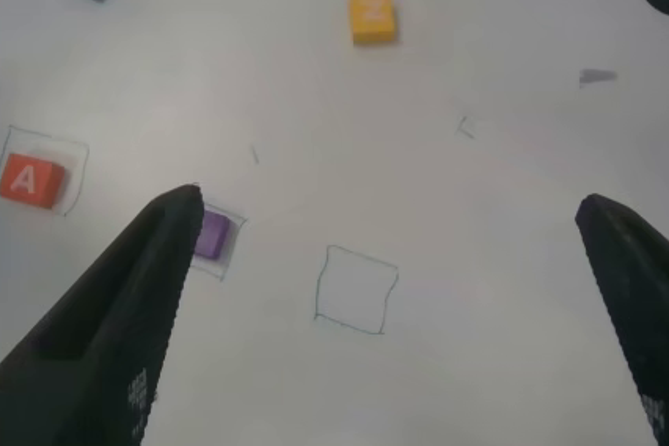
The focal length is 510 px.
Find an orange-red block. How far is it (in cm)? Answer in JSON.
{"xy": [30, 182], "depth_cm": 32.6}
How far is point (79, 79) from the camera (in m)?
0.352
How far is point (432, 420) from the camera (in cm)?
33.1
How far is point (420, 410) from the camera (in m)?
0.332
